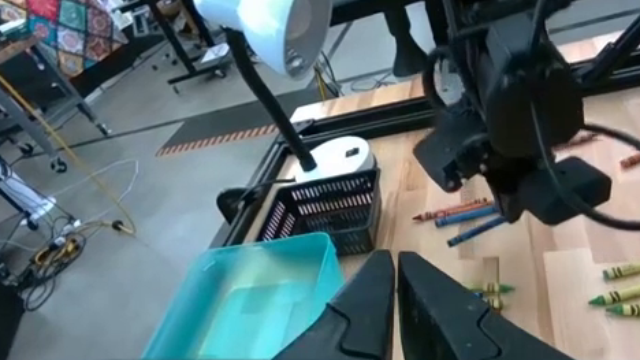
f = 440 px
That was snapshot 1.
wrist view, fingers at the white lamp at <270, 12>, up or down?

up

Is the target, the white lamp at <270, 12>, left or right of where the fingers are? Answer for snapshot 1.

left

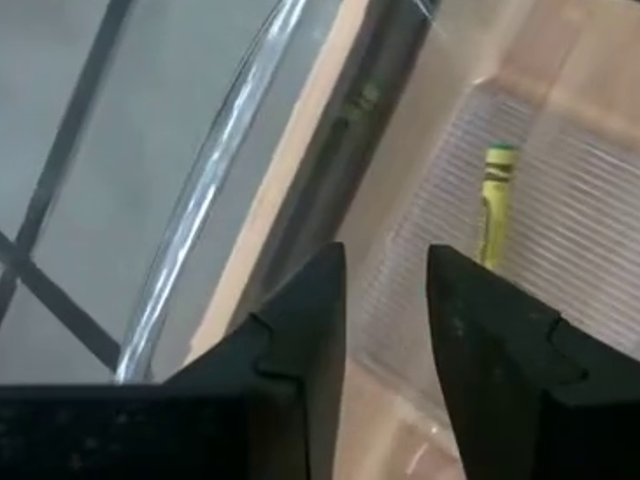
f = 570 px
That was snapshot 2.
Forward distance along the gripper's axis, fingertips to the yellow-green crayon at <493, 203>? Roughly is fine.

about 95 mm

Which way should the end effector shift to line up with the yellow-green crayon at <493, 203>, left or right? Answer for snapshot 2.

right

